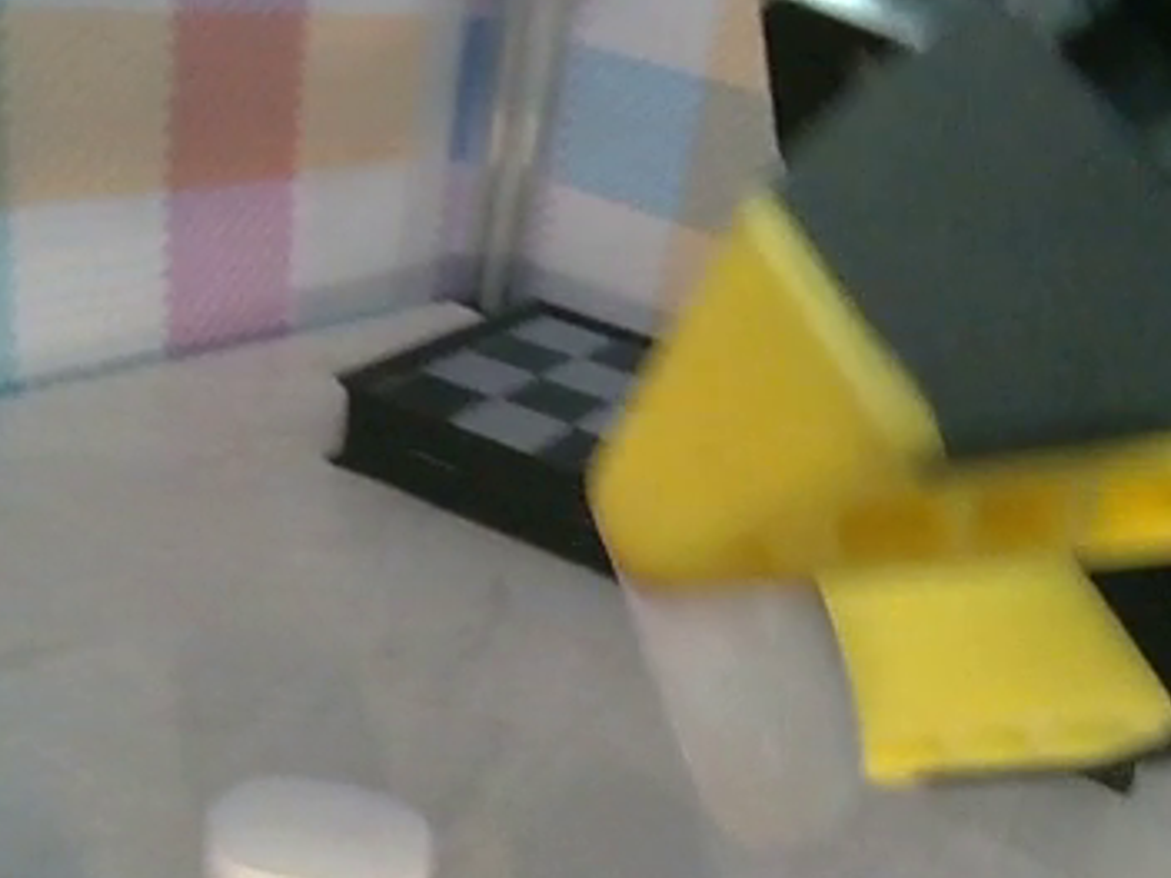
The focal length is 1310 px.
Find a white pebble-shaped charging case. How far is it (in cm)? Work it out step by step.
Position in the image: (311, 859)
Edge pixels: (208, 853), (430, 871)
Apparent size = sqrt((430 - 208)**2 + (871 - 853)**2) = 223 px
Physical size ~ 5.7 cm
Distance = focal length * physical size / apparent size = 1310 * 5.7 / 223 = 33.5 cm
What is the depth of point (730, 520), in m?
0.13
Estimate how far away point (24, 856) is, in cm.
35.0
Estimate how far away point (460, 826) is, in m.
0.39
